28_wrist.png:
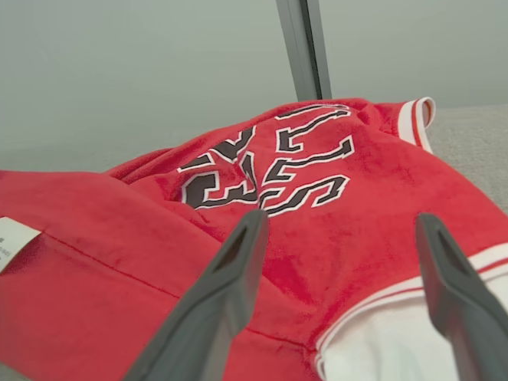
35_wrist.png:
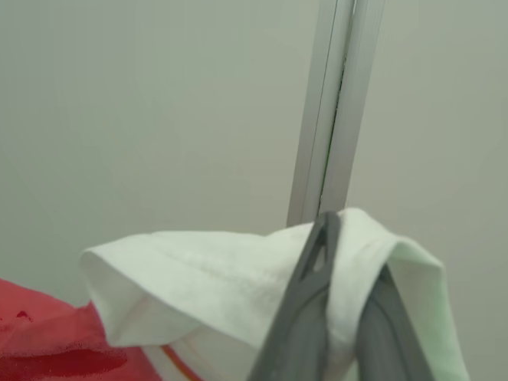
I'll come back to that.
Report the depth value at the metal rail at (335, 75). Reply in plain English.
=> Roughly 17.5 in.
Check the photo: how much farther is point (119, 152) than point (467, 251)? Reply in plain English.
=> Point (119, 152) is farther by 6.8 in.
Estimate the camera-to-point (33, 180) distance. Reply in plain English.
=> It's 25.3 in away.
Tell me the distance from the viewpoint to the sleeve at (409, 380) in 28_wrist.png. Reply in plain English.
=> Maybe 4.7 in.
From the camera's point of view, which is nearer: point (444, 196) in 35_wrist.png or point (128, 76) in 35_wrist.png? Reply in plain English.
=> Point (444, 196) in 35_wrist.png sits closer.
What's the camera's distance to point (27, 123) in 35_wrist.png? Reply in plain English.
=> Roughly 24.8 in from the viewpoint.
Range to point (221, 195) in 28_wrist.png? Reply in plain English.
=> I'd say 11.7 in.
